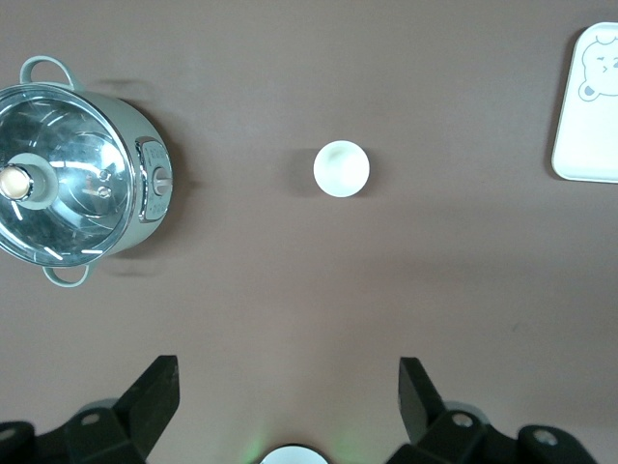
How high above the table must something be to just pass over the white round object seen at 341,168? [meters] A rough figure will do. 0.08m.
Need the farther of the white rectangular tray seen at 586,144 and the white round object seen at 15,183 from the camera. The white rectangular tray.
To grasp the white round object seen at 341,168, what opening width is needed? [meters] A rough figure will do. 0.08m.
